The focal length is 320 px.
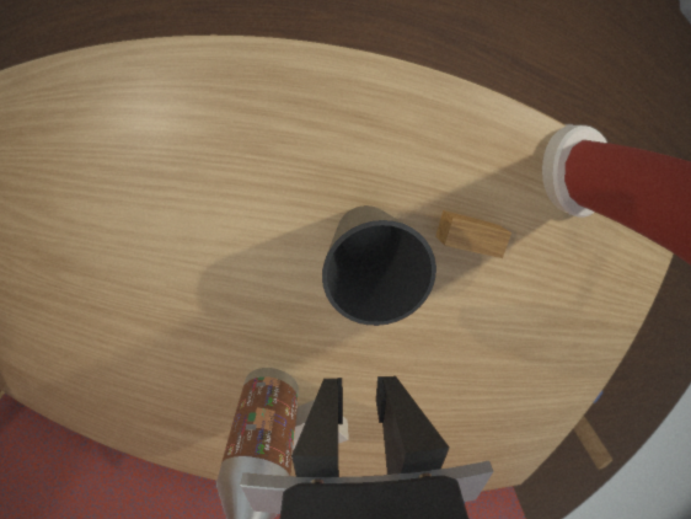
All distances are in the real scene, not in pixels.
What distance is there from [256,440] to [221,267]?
158mm

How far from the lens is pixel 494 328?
316 mm

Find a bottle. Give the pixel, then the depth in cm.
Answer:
(256, 453), 21.8 cm

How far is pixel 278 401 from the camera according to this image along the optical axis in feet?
0.922

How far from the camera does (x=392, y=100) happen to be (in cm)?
22.8

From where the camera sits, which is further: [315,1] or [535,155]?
[315,1]

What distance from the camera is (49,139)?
20.9cm

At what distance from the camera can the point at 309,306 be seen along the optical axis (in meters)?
0.294

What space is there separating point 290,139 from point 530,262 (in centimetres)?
25.8

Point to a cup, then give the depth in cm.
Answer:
(378,268), 25.6 cm

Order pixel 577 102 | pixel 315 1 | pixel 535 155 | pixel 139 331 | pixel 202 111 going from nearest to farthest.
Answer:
pixel 202 111 < pixel 535 155 < pixel 139 331 < pixel 315 1 < pixel 577 102

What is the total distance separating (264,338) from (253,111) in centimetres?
21.4

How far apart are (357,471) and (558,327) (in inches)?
14.02

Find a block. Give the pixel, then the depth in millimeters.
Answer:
[472, 234], 247 millimeters

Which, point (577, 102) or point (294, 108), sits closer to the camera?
point (294, 108)

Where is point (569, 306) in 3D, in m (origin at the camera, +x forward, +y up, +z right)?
(0.313, -0.054, 0.272)

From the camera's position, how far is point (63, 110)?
20.1 cm

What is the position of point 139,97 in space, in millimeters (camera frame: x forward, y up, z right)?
(210, 144, -178)

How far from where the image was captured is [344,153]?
0.796 feet

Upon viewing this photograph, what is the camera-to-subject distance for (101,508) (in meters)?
0.303
